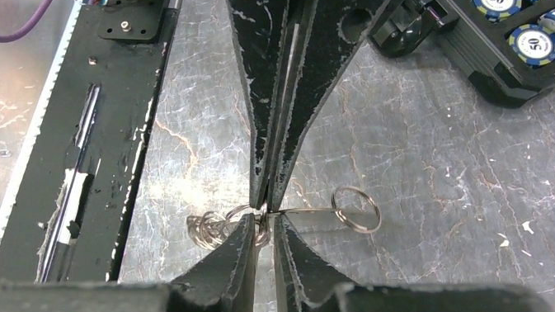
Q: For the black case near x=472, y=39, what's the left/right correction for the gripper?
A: Right by 17.7 centimeters.
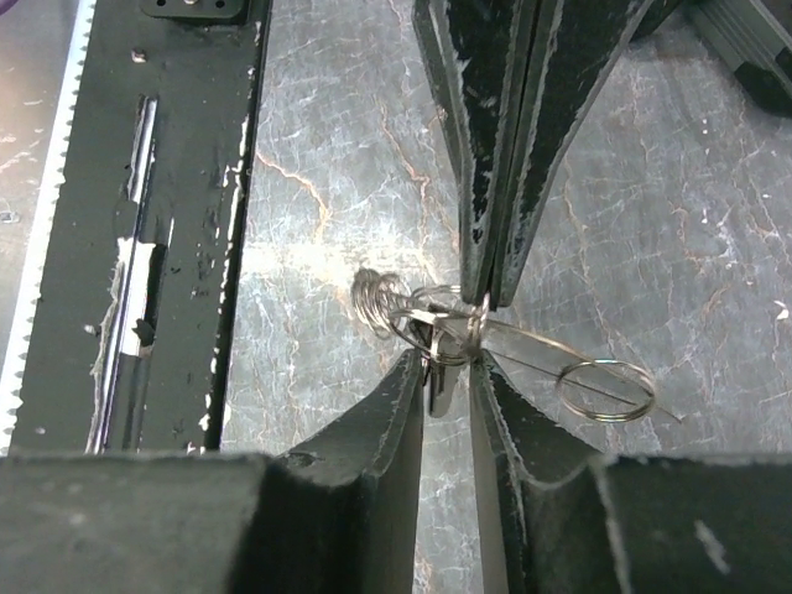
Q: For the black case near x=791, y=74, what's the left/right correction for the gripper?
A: Right by 19.1 centimeters.
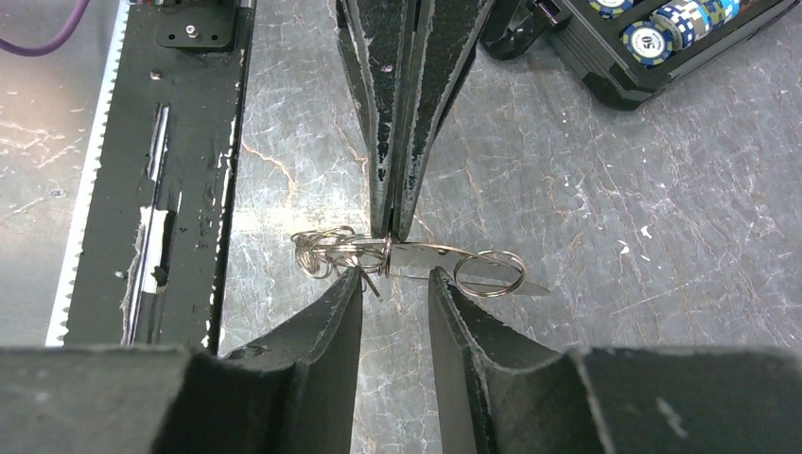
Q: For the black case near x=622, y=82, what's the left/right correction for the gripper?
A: Right by 17.9 centimeters.
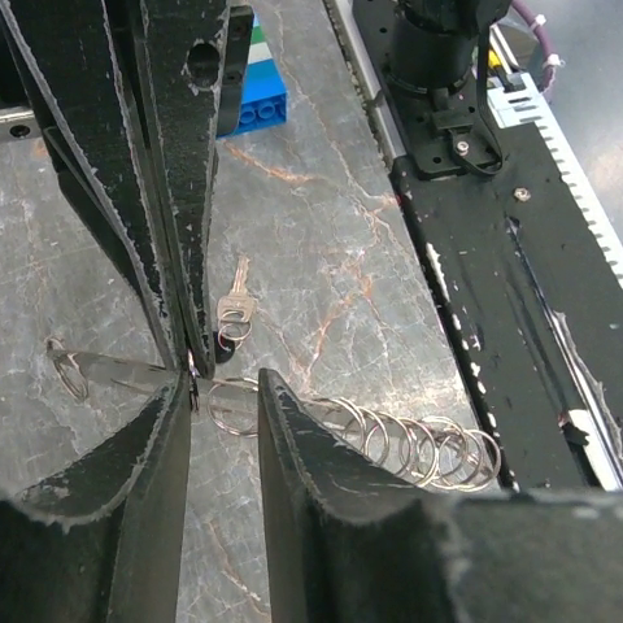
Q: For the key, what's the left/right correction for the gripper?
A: Right by 0.9 centimeters.
